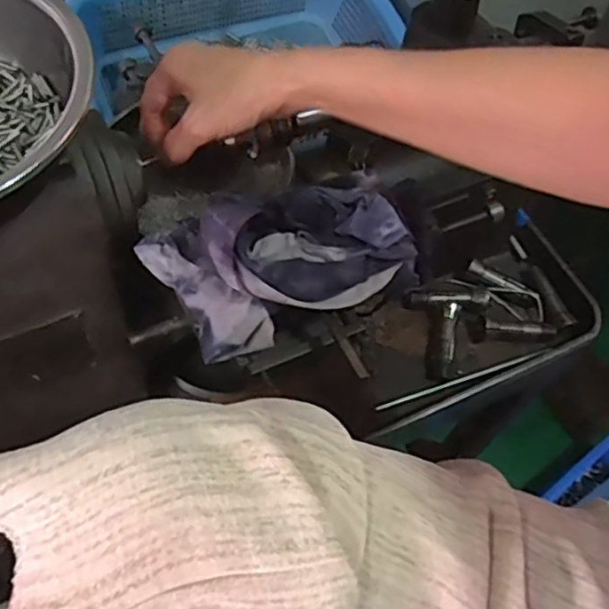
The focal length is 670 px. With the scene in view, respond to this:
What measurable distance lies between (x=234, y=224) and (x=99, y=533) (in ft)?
0.570

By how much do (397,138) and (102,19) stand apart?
43.6 cm

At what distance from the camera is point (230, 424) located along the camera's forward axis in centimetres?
29.3

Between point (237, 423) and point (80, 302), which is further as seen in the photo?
point (80, 302)

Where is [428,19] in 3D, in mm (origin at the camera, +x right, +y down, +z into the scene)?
(92, -212, 487)

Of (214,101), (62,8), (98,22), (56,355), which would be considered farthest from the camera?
(98,22)

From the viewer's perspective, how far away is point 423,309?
666mm

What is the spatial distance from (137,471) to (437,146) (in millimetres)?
236

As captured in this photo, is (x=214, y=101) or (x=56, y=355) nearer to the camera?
(x=214, y=101)

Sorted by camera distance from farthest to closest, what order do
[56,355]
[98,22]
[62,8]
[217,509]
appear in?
[98,22] → [56,355] → [62,8] → [217,509]

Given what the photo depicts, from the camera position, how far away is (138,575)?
266 mm

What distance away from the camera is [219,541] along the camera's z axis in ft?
0.879

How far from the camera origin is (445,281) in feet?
2.237

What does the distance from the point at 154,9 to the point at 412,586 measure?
24.77 inches

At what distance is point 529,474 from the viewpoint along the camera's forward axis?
4.470 ft

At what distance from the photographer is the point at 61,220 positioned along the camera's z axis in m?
0.377

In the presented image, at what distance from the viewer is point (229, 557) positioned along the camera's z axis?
26.7 centimetres

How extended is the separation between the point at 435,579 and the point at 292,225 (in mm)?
202

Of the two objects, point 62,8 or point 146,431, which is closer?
point 146,431

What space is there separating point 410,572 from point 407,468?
0.170 feet

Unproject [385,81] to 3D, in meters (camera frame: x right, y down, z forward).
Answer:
(0.044, -0.121, 0.354)

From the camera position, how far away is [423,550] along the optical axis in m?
0.316

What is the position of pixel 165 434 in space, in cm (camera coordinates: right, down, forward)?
(-5.9, 5.5, 28.5)
